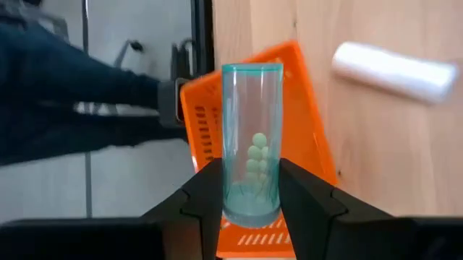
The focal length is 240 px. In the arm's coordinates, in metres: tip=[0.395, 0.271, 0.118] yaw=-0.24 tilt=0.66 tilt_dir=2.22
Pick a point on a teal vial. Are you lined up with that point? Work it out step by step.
Teal vial: at (252, 137)
Where the gripper would land if it went straight down: (253, 170)
Error right in the image ≈ 0.007 m
Error up in the image ≈ 0.015 m
Image right, in the arm's axes = (cos(yaw), sin(yaw)) = (cos(-0.24), sin(-0.24)) = (0.971, -0.238)
Image up, in the arm's axes = (-sin(yaw), cos(yaw)) = (0.238, 0.971)
Move = error right × image right + error up × image up = 0.007 × (0.971, -0.238) + 0.015 × (0.238, 0.971) = (0.010, 0.013) m
New position = tip + move = (0.395, 0.271) + (0.010, 0.013) = (0.405, 0.284) m
Distance to move = √(0.010² + 0.013²) = 0.016 m
Lined up (within 0.02 m)? 0.016 < 0.02, so yes
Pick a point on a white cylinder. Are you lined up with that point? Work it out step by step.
White cylinder: at (395, 70)
Where the gripper would land if it went straight down: (253, 170)
Error right in the image ≈ 0.063 m
Error up in the image ≈ 0.065 m
Image right, in the arm's axes = (cos(yaw), sin(yaw)) = (cos(-0.24), sin(-0.24)) = (0.971, -0.238)
Image up, in the arm's axes = (-sin(yaw), cos(yaw)) = (0.238, 0.971)
Move = error right × image right + error up × image up = 0.063 × (0.971, -0.238) + 0.065 × (0.238, 0.971) = (0.077, 0.048) m
New position = tip + move = (0.395, 0.271) + (0.077, 0.048) = (0.472, 0.319) m
Distance to move = √(0.077² + 0.048²) = 0.091 m
Lined up (within 0.02 m)? 0.091 ≥ 0.02, so no
